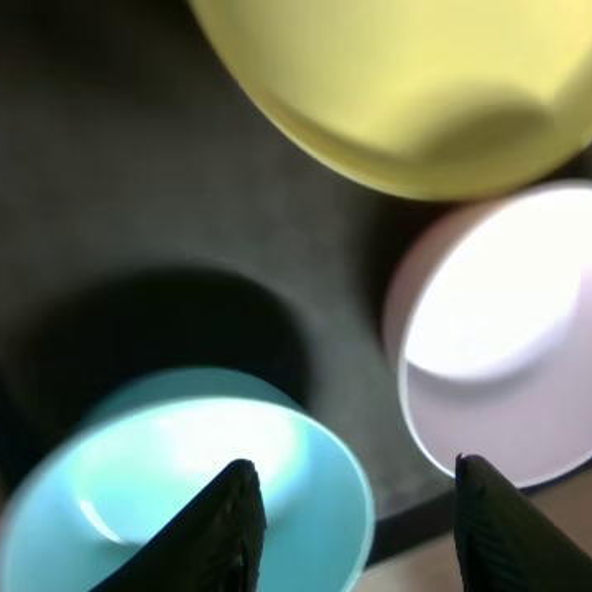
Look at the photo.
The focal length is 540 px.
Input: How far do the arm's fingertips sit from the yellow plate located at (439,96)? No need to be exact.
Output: 157 millimetres
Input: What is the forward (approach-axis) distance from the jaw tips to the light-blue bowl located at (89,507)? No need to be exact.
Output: 78 millimetres
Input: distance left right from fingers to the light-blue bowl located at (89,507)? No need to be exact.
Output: left 100 millimetres
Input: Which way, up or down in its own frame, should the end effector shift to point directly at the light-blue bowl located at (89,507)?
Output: down
